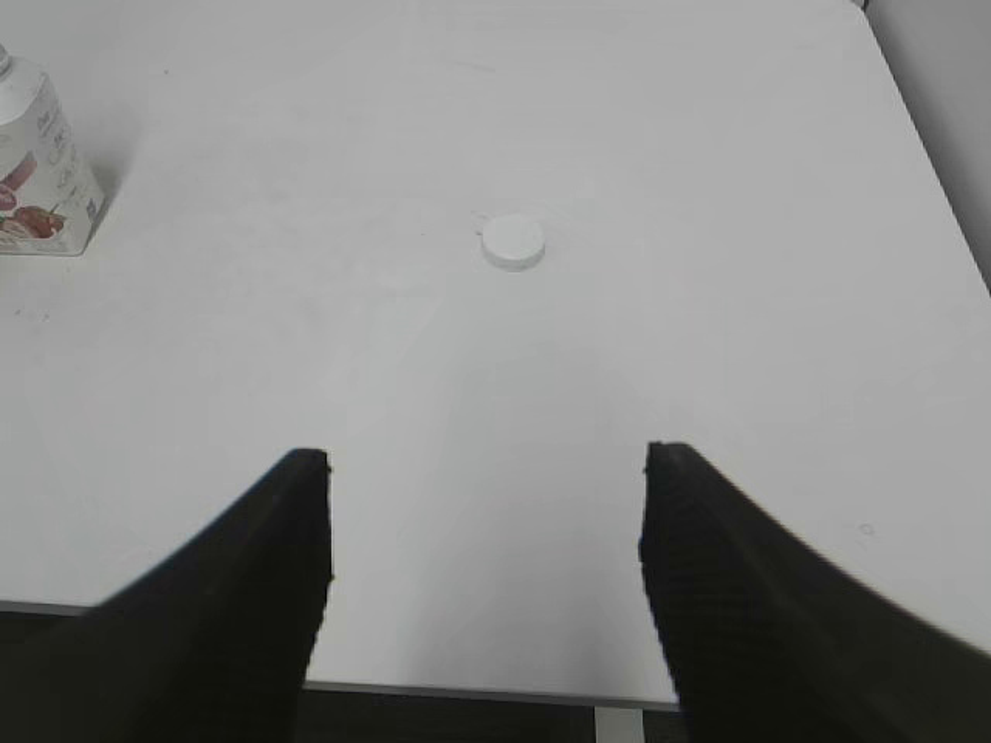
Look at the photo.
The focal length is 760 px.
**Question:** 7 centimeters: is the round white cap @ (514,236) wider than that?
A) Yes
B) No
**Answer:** B)

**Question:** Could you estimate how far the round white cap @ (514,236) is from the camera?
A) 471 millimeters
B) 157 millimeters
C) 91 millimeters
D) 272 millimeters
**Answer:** A)

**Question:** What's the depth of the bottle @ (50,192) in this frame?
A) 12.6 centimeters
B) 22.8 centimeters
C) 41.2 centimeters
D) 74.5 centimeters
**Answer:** C)

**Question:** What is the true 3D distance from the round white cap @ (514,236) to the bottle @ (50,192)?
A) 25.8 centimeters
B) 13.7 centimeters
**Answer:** A)

